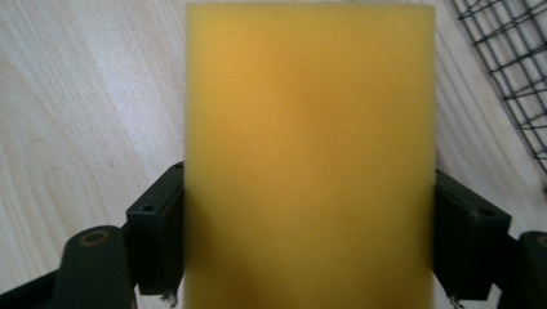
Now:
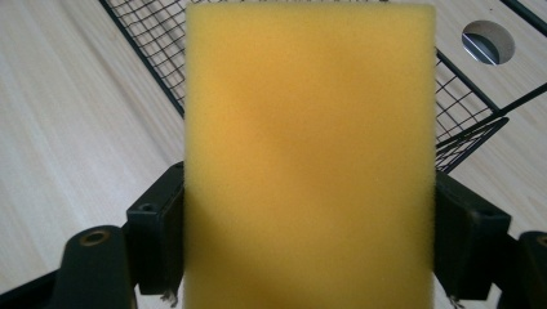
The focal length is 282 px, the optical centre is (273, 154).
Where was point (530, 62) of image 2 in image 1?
out of view
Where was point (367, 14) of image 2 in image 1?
moved
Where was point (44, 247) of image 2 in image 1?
[110, 88]
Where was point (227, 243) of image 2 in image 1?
moved
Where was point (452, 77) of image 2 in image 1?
out of view
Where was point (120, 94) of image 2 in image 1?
out of view
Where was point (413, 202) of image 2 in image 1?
moved
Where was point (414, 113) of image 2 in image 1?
moved
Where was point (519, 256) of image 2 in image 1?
on the gripper
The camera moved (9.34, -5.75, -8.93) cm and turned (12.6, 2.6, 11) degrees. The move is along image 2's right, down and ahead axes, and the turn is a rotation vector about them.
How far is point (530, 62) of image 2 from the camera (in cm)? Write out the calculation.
Match in image 1: out of view, so can't triangulate
Depth by eye ≈ 25.5 cm
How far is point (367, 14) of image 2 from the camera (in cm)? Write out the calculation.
Match in image 1: it moved, so can't triangulate
Depth by eye ≈ 6.9 cm
